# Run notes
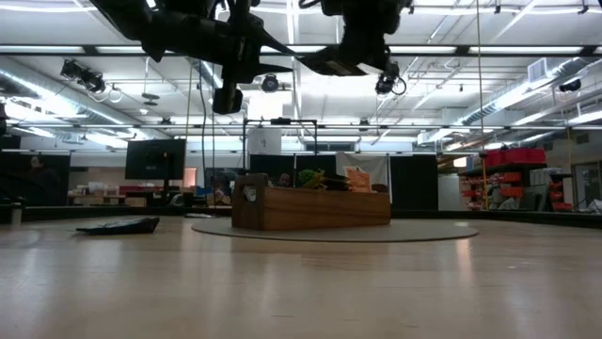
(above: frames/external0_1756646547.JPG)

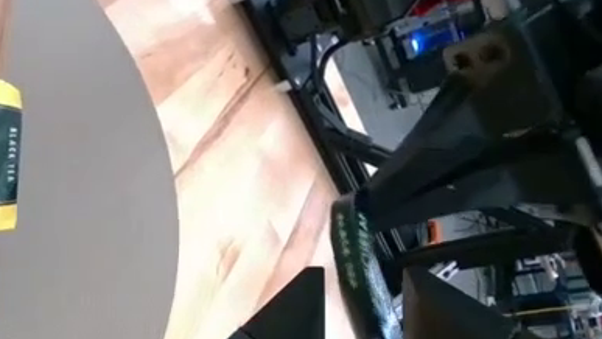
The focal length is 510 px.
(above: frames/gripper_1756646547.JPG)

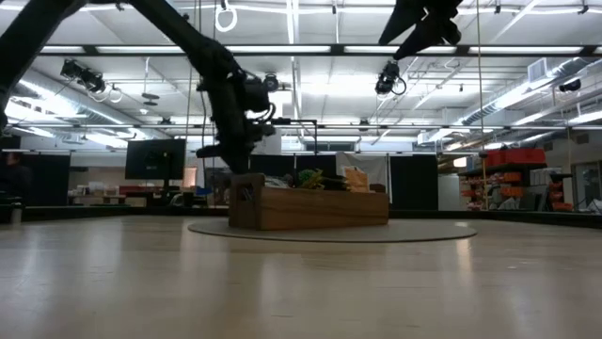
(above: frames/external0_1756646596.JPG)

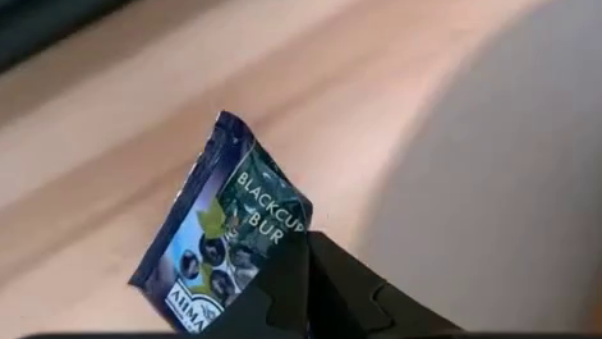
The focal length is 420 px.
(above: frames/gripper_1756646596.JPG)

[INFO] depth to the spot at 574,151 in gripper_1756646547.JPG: 0.148 m
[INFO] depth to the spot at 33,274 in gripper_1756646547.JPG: 0.268 m
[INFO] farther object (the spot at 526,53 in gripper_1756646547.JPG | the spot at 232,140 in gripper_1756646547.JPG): The spot at 232,140 in gripper_1756646547.JPG
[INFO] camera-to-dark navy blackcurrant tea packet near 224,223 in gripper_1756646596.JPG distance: 0.116 m
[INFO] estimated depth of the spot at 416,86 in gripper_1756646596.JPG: 0.184 m
